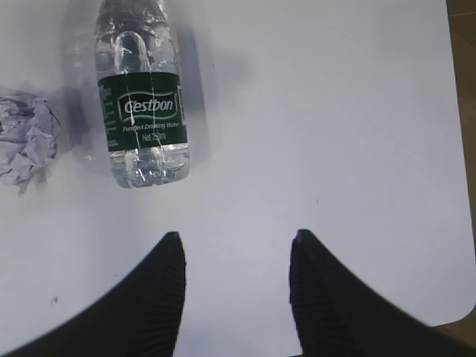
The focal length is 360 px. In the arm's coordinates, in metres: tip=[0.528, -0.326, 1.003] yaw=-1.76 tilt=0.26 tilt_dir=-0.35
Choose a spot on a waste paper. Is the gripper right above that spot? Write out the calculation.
Waste paper: pixel (26, 141)
Spot straight below the gripper: (221, 153)
Offset right in the image ≈ -0.141 m
Offset up in the image ≈ 0.017 m
Image right, in the arm's axes = (cos(yaw), sin(yaw)) = (cos(-1.76), sin(-1.76)) = (-0.188, -0.982)
Image up, in the arm's axes = (-sin(yaw), cos(yaw)) = (0.982, -0.188)
Move = offset right × image right + offset up × image up = -0.141 × (-0.188, -0.982) + 0.017 × (0.982, -0.188) = (0.043, 0.135) m
Target = tip + move = (0.528, -0.326) + (0.043, 0.135) = (0.571, -0.191) m
Length of the move = √(0.043² + 0.135²) = 0.142 m
Lined up (within 0.02 m)? 0.142 ≥ 0.02, so no
